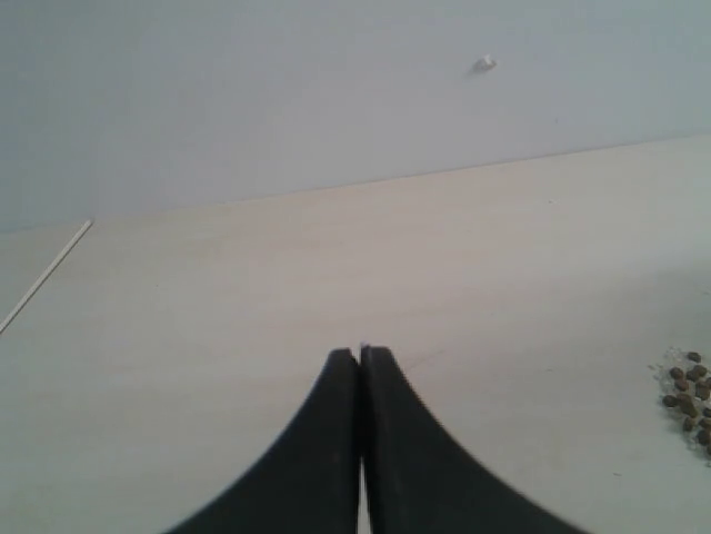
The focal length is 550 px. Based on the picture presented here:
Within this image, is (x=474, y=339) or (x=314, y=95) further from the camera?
(x=314, y=95)

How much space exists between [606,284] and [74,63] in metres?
0.610

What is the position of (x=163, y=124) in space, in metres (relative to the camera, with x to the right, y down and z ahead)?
(-0.233, -0.145, 0.676)

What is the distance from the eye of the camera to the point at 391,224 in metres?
0.604

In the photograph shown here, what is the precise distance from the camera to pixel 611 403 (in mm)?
347

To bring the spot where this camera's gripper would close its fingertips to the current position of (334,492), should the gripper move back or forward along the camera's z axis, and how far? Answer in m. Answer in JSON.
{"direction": "back", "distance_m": 0.053}

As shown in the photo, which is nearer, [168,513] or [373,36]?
[168,513]

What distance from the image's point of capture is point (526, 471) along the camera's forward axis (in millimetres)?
315

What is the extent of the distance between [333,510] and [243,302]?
46.2 centimetres

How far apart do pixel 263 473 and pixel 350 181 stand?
0.655 metres

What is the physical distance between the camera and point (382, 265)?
0.531 m

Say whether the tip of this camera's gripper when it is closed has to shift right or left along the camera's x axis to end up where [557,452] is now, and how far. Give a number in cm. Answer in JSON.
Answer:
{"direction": "right", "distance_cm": 11.7}

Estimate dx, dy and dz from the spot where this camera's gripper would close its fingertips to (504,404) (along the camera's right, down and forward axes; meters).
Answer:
(0.097, 0.074, 0.240)

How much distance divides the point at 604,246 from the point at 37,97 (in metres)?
0.651

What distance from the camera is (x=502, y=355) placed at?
0.399 metres

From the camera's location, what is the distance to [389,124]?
678mm

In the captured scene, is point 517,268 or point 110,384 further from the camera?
point 517,268

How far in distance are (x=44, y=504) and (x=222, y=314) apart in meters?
0.198

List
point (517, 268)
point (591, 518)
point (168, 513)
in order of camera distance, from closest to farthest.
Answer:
point (591, 518), point (168, 513), point (517, 268)

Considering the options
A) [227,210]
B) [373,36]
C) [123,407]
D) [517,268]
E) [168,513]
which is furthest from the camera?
[227,210]

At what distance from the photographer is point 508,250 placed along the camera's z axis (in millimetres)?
520

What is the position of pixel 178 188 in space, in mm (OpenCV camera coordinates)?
(-231, -71, 722)

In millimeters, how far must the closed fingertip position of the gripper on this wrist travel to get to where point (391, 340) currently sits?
316

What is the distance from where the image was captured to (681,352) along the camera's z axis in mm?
376

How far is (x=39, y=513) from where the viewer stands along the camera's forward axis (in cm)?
34.1

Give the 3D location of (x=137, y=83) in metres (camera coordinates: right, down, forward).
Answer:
(-0.255, -0.187, 0.650)

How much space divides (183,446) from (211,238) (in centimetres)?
30.9
